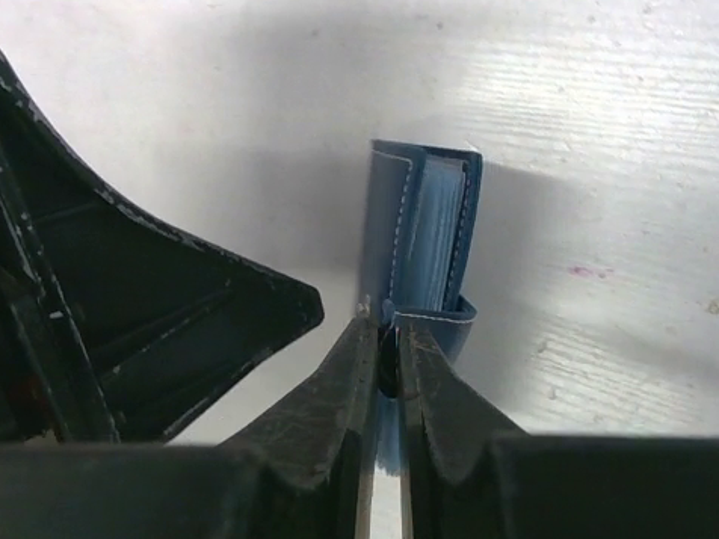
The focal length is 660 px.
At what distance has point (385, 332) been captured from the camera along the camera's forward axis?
14.9cm

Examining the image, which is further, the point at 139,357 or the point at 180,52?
the point at 180,52

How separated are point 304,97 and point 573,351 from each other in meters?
0.14

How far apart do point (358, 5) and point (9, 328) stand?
0.17 metres

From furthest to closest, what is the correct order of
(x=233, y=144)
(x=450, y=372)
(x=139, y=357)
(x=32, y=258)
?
(x=233, y=144), (x=139, y=357), (x=32, y=258), (x=450, y=372)

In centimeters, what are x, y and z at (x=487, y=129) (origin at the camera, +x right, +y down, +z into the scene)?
(4.6, -5.0, 23.1)

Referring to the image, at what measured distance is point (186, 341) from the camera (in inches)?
7.11

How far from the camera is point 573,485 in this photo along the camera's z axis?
0.03m

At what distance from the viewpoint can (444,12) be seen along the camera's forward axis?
234 mm

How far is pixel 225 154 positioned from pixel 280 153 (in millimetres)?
30

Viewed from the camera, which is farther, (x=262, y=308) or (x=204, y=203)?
(x=204, y=203)

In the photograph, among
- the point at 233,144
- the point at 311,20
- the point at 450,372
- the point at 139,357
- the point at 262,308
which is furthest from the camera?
the point at 233,144

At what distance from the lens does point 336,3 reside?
257mm

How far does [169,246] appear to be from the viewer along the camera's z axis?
0.574ft

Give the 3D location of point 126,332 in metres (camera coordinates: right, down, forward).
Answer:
(-0.059, 0.016, 0.170)

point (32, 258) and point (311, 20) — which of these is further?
point (311, 20)

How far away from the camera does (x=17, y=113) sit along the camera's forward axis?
0.14m

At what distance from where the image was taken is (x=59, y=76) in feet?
1.13

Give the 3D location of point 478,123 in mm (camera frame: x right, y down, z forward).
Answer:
(43, -53, 233)

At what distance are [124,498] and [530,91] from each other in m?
0.21

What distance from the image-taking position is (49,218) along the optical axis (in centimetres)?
15.5

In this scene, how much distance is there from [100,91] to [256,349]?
20.0 centimetres
